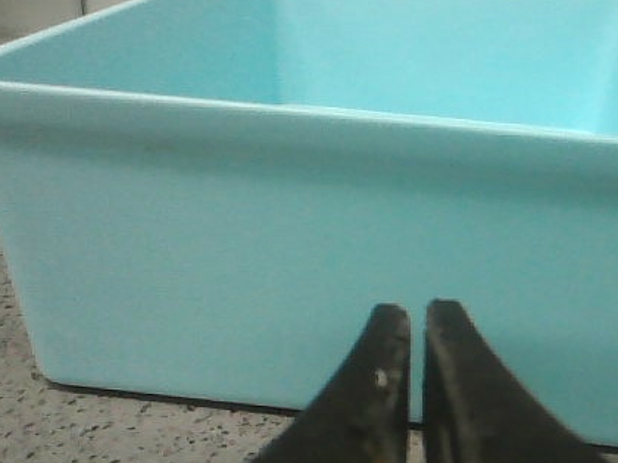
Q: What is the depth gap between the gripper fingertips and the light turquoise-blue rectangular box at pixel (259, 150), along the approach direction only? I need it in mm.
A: Approx. 75 mm.
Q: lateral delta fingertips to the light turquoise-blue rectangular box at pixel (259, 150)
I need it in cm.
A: It comes to 4 cm left.
